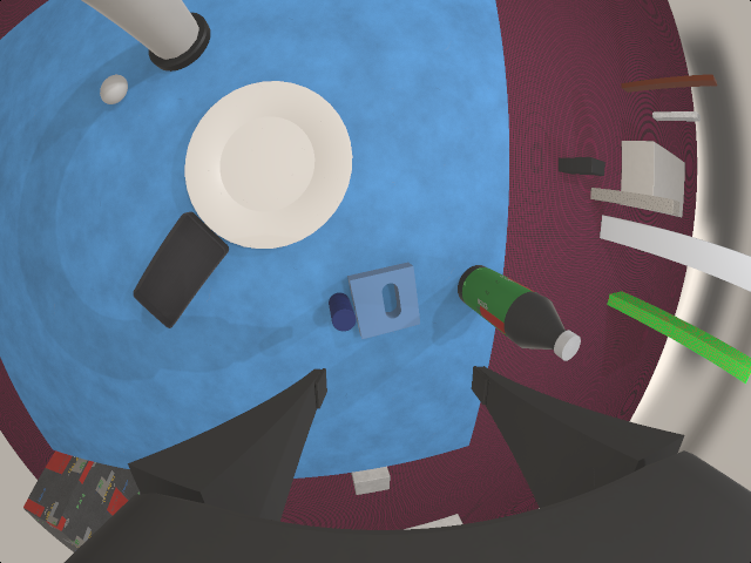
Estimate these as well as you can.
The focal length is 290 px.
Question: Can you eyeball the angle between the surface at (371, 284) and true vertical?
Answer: approximately 90°

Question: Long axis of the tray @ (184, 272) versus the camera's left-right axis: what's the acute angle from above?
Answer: approximately 43°

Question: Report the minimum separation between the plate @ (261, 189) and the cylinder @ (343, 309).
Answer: approximately 0.089 meters

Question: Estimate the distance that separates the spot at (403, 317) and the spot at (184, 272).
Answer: approximately 0.313 meters

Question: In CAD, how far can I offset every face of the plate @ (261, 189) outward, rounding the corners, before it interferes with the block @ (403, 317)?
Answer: approximately 0.076 meters

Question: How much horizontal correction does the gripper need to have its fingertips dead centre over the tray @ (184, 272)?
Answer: approximately 0.231 meters

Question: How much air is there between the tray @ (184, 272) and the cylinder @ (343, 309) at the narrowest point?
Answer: approximately 0.152 meters

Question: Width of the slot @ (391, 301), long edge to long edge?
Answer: approximately 0.023 meters

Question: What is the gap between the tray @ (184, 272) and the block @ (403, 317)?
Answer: approximately 0.164 meters

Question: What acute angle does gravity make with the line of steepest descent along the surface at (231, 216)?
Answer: approximately 77°

